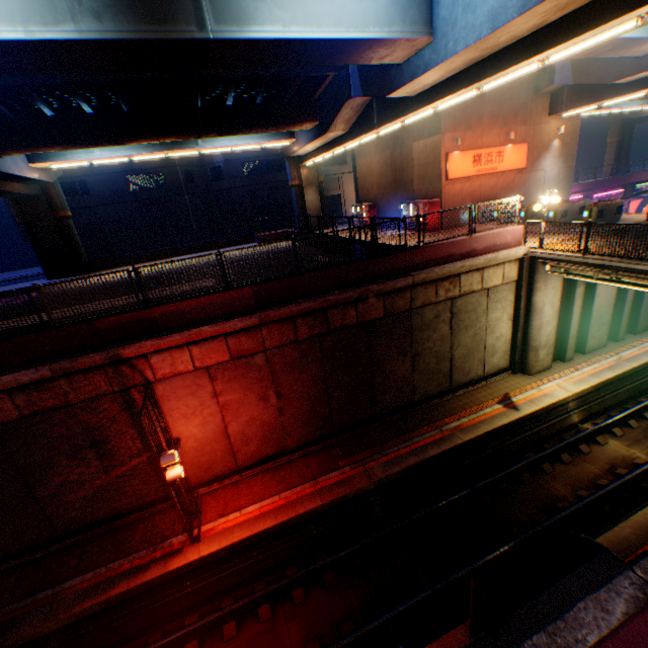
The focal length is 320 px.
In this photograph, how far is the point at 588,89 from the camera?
65.1ft

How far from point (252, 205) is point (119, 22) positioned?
33713mm

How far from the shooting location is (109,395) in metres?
10.1

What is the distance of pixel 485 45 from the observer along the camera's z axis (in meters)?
9.60

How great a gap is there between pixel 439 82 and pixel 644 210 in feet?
124

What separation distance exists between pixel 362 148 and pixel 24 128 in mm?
23133

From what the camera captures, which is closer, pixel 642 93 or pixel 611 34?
pixel 611 34

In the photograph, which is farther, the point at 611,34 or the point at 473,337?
the point at 473,337

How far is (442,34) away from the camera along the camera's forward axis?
1033cm

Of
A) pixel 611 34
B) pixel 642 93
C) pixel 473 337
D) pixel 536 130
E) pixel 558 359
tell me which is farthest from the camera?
pixel 536 130

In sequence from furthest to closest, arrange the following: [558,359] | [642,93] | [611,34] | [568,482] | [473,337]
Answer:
[642,93]
[558,359]
[473,337]
[568,482]
[611,34]

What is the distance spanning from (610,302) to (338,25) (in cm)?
1747

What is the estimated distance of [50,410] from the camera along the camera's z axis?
9.66 m

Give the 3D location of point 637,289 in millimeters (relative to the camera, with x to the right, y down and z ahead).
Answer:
(12022, -1340, 12430)

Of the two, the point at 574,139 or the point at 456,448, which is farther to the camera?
the point at 574,139

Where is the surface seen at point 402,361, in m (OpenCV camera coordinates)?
(3.36, 1.63, 13.89)

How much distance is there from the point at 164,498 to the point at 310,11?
54.2ft

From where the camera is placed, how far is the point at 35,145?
1634 centimetres

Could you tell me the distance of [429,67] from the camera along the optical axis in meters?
11.2

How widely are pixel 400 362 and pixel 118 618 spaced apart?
12313mm

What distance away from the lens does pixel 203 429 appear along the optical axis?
38.0ft

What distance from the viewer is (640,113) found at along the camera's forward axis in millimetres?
40625

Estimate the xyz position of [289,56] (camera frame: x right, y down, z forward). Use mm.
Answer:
(-1126, -8634, 10445)
